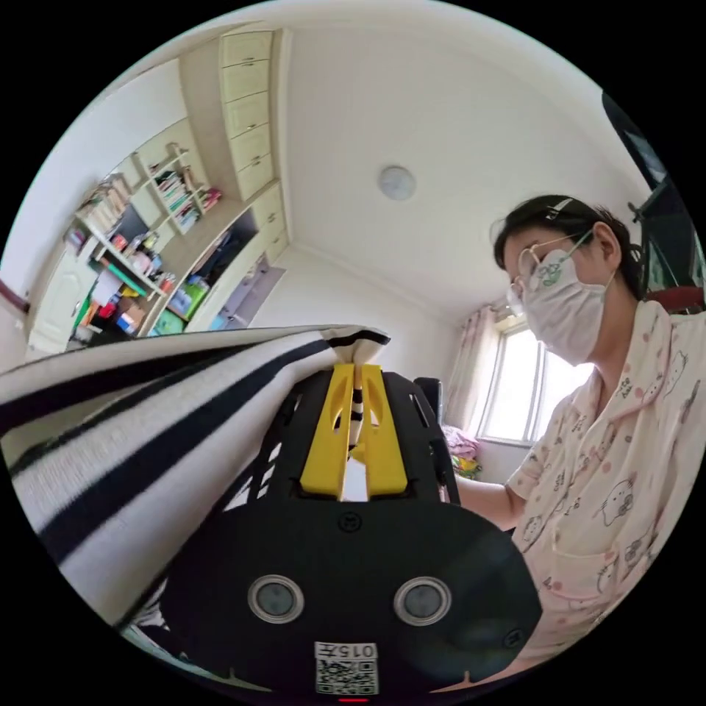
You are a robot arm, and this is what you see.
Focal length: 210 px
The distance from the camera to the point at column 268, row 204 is 2127mm.
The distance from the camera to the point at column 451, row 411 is 2769mm.
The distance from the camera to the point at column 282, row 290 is 3123mm.
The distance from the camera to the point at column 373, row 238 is 2612mm.
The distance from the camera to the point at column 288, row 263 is 3220mm.
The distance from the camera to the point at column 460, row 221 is 1840mm.
